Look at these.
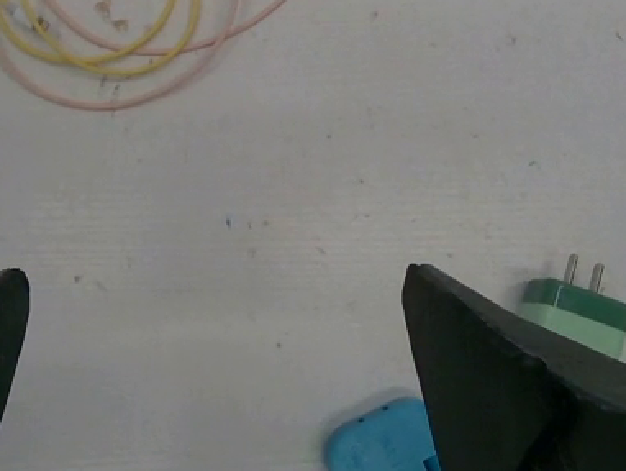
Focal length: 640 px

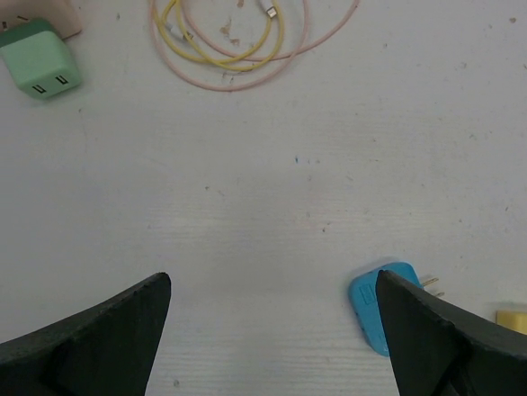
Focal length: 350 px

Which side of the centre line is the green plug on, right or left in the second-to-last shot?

right

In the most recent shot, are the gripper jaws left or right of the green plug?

right

